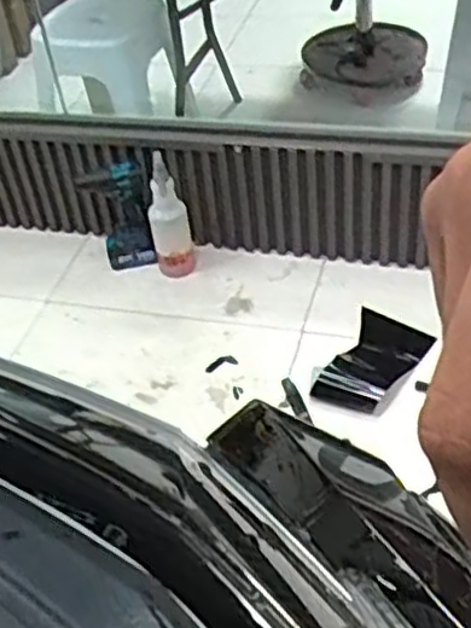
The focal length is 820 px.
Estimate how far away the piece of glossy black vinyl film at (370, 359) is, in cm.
164.5
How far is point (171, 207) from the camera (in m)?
1.732
